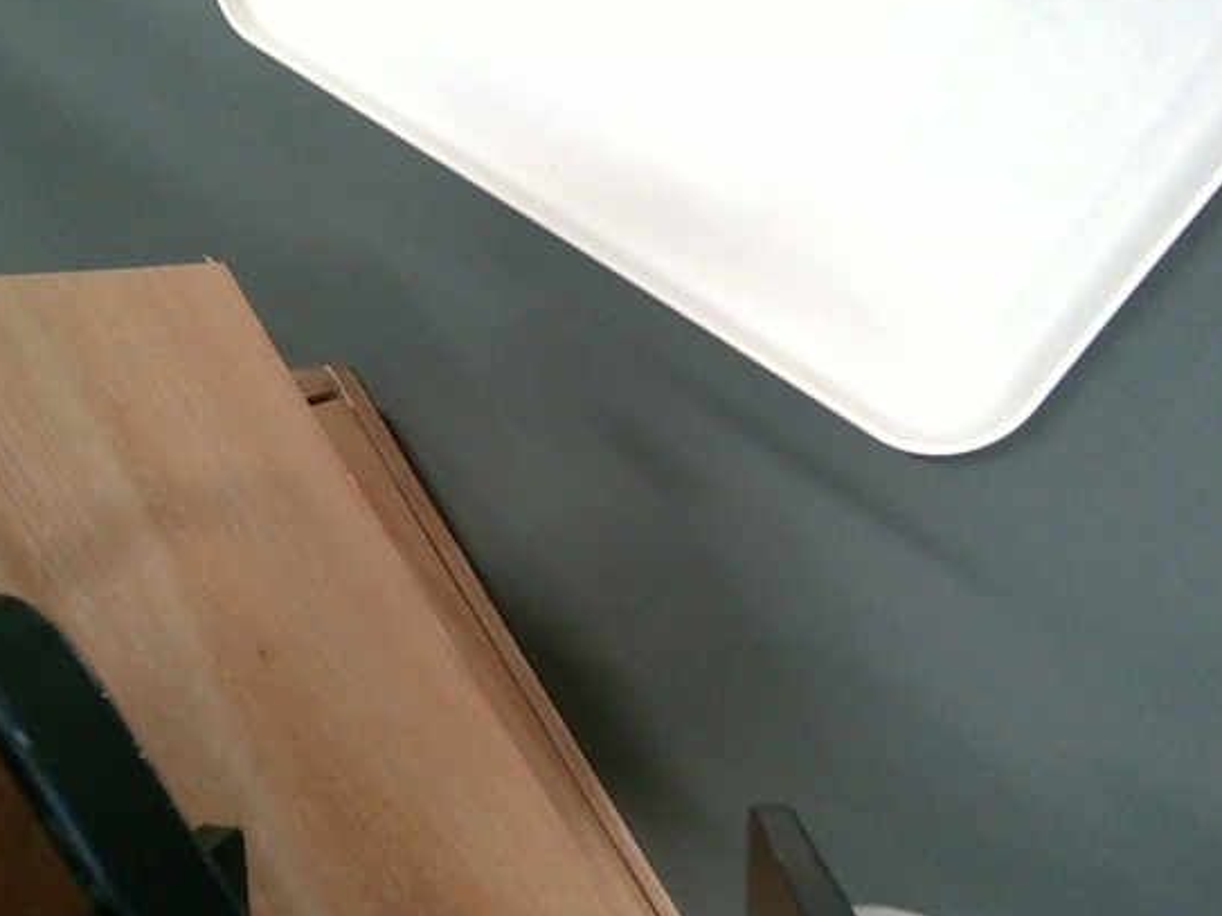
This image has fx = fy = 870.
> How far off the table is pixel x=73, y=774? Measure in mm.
279mm
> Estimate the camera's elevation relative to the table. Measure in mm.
324mm
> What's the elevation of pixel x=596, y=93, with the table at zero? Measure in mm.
0mm
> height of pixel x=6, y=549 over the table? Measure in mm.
257mm
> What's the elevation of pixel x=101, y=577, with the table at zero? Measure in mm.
247mm
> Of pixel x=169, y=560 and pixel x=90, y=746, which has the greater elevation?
pixel x=90, y=746
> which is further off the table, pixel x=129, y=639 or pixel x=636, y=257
pixel x=129, y=639
